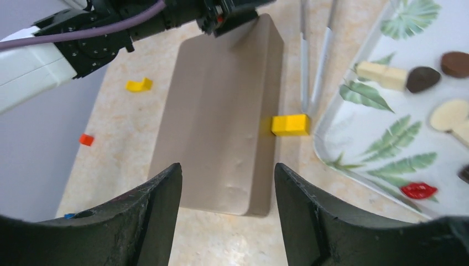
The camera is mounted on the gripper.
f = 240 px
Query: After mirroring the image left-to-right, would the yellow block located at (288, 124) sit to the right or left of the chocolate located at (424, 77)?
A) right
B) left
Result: A) right
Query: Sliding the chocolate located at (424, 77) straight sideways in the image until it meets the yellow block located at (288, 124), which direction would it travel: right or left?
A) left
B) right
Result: A) left
